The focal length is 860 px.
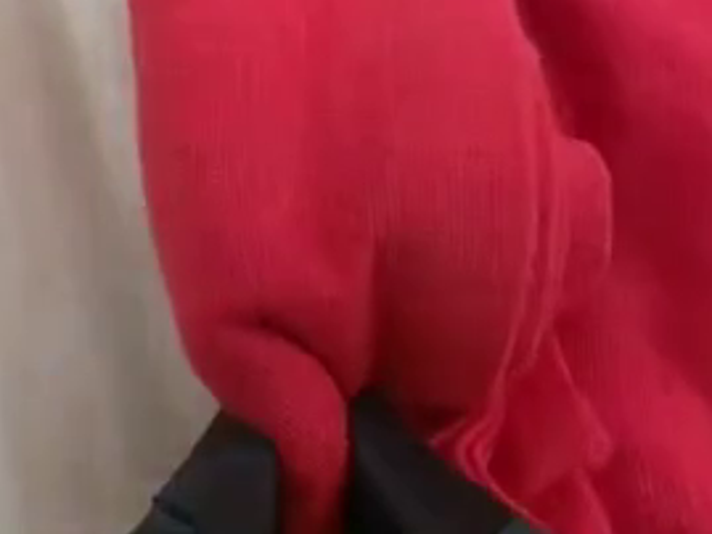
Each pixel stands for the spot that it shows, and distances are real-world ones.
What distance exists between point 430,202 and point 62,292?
0.169ft

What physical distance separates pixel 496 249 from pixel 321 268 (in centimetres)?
2.1

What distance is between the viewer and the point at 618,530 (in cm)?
11.4

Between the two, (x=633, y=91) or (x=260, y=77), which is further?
(x=633, y=91)

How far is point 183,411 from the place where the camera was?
0.114m

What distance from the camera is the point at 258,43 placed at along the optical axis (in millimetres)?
104

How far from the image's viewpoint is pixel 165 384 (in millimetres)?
114

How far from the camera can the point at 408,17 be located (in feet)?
0.360

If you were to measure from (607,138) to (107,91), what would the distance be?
0.071m

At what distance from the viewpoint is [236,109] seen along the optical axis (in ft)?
0.329

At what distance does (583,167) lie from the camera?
11.9 centimetres

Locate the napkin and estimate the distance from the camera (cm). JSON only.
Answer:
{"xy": [657, 149], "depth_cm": 12.5}

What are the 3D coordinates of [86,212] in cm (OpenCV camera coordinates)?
(-3.8, -0.8, 11.6)

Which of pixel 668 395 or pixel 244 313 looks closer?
pixel 244 313

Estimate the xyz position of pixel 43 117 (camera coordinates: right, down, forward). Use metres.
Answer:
(-0.045, -0.021, 0.118)

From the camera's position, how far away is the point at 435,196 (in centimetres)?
10.2

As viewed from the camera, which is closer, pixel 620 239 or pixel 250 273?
pixel 250 273

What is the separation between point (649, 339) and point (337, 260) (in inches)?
1.91
